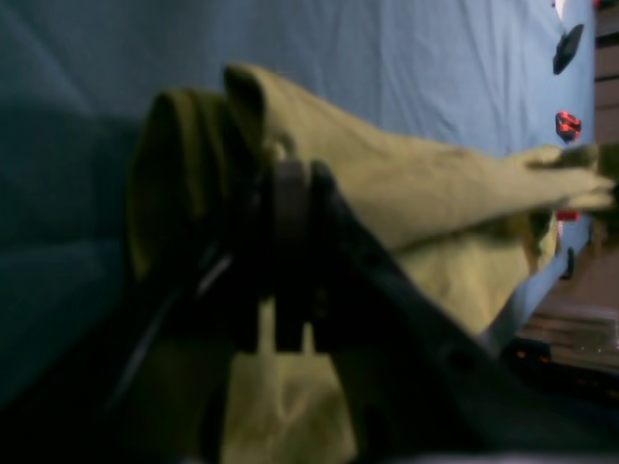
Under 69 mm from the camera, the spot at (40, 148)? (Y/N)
N
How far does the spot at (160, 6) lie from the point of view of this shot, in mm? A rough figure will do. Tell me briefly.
In camera coordinates, the spot at (160, 6) has a depth of 138 mm.
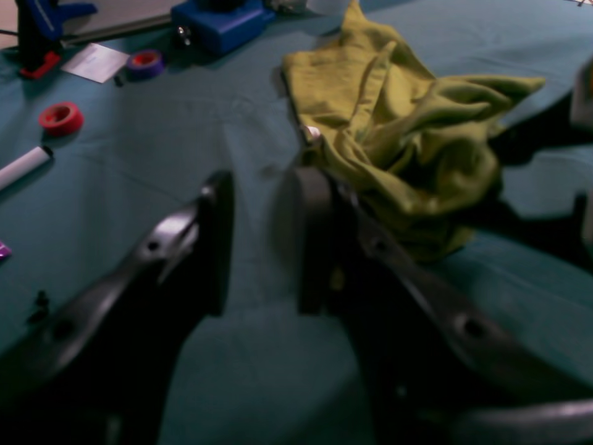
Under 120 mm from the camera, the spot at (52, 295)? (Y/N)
N
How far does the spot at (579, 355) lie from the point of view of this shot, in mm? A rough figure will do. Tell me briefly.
In camera coordinates, the spot at (579, 355) has a depth of 230 mm.
